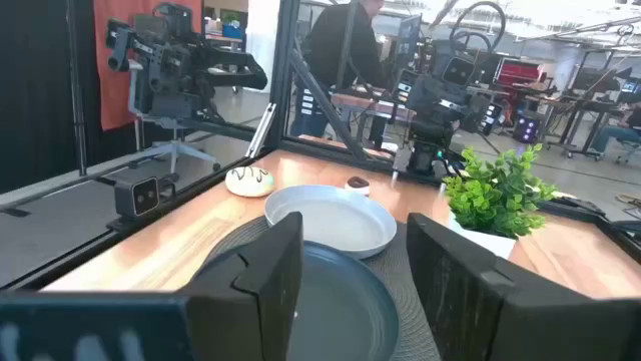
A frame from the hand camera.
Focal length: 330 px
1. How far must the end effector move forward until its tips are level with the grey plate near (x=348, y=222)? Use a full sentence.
In the gripper's forward direction, the gap from the tips to the grey plate near (x=348, y=222) measures 13.9 in.
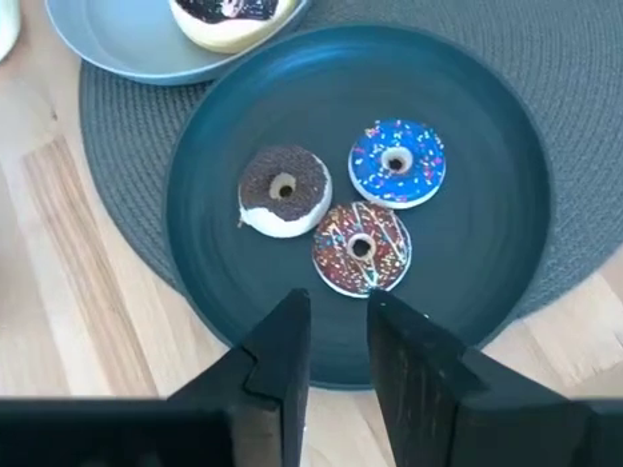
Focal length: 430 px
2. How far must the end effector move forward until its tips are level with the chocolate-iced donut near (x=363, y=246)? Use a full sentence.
In the gripper's forward direction, the gap from the tips to the chocolate-iced donut near (x=363, y=246) measures 4.2 in.
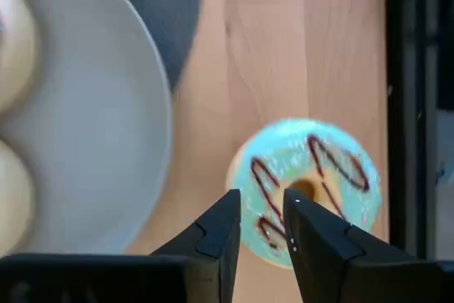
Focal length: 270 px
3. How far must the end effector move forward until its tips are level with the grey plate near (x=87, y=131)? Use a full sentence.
In the gripper's forward direction, the gap from the tips to the grey plate measures 1.8 in.
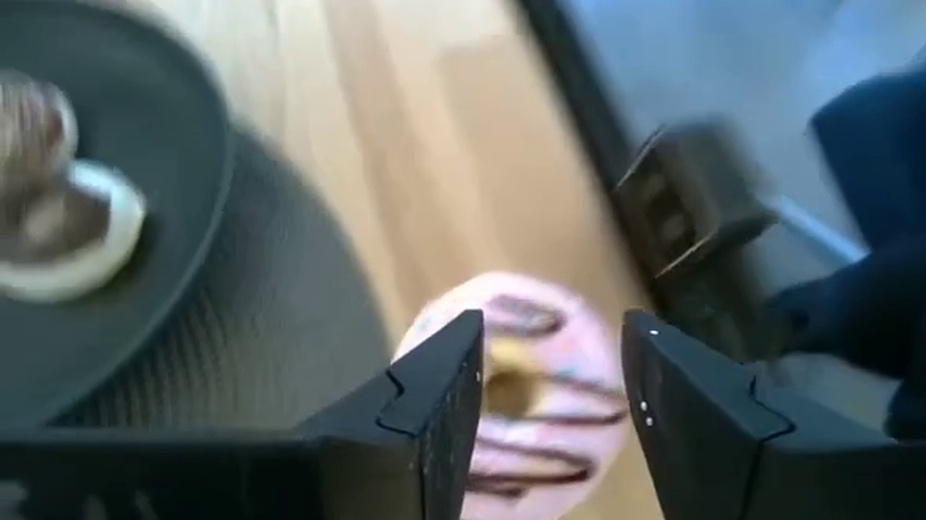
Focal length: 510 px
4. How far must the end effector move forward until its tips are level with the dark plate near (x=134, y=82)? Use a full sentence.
In the gripper's forward direction, the gap from the tips to the dark plate measures 5.5 in.
